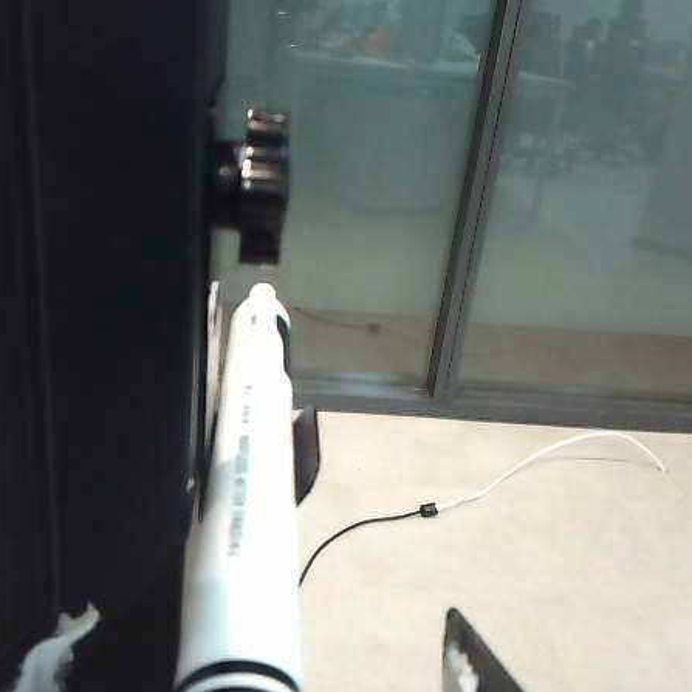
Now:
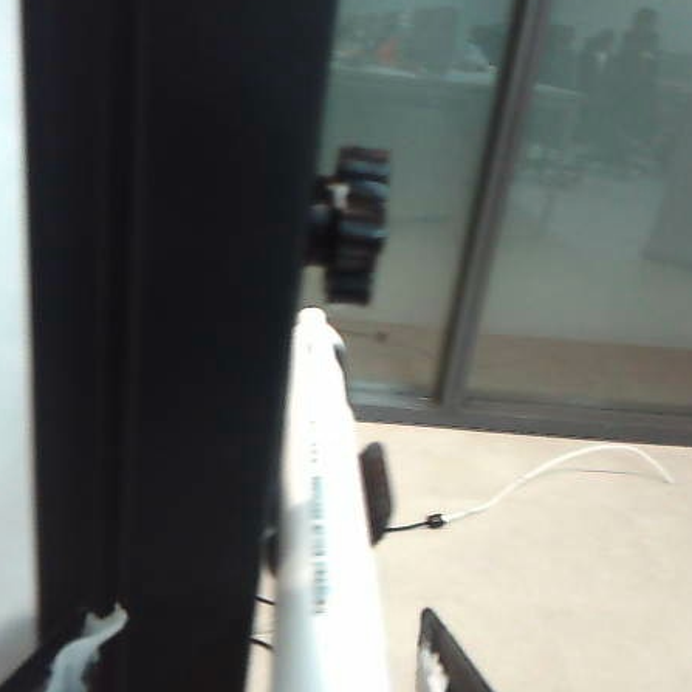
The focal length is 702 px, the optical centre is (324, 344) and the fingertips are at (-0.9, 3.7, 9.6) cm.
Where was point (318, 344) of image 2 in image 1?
[262, 315]
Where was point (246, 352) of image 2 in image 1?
[158, 310]
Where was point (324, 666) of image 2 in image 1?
[232, 600]
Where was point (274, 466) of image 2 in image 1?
[196, 421]
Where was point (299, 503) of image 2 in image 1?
[227, 460]
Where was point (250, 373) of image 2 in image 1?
[162, 331]
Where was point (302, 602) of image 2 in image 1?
[219, 545]
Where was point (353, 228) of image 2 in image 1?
[254, 186]
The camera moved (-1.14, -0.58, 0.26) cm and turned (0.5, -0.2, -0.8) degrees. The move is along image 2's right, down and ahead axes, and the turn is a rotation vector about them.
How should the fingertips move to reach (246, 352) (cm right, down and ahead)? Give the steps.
In image 1: (158, 310)
Lens distortion: small
Corrected for the turn = (158, 310) rotated by (-0.5, 0.2, 0.8) degrees = (161, 314)
Shift in x = 161 − 246 = -85 px
Pixels from centre = 161 − 324 = -163 px
Depth = (focal length × move right − pixels from centre × move ahead) / shift = (702 × (-1.14) − (-163) × 0.26) / (-85) = (-800.28 − (-42.38)) / (-85) = -757.9 / (-85) = 8.9 cm
Right of the camera = (x − centre x) × depth / focal length = (246 − 324) × 8.9 / 702 = -1.0 cm
Down from the camera = (y − centre y) × depth / focal length = (352 − 344) × 8.9 / 702 = 0.1 cm
Offset = (right, down, depth) − fingertips = (-1.0, 0.1, 8.9) − (-0.9, 3.7, 9.6) = (-0.1, -3.6, -0.7) cm
If I closed now, would that point be between the fingertips? no
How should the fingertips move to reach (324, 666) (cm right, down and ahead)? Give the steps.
In image 1: (232, 600)
Lens distortion: small
Corrected for the turn = (232, 600) rotated by (-0.5, 0.2, 0.8) degrees = (231, 606)
Shift in x = 231 − 324 = -93 px
Pixels from centre = 231 − 324 = -93 px
Depth = (focal length × move right − pixels from centre × move ahead) / shift = (702 × (-1.14) − (-93) × 0.26) / (-93) = (-800.28 − (-24.18)) / (-93) = -776.1 / (-93) = 8.3 cm
Right of the camera = (x − centre x) × depth / focal length = (324 − 324) × 8.3 / 702 = 0.0 cm
Down from the camera = (y − centre y) × depth / focal length = (666 − 344) × 8.3 / 702 = 3.8 cm
Offset = (right, down, depth) − fingertips = (0.0, 3.8, 8.3) − (-0.9, 3.7, 9.6) = (0.9, 0.1, -1.3) cm
If I closed now, would that point be between the fingertips? yes
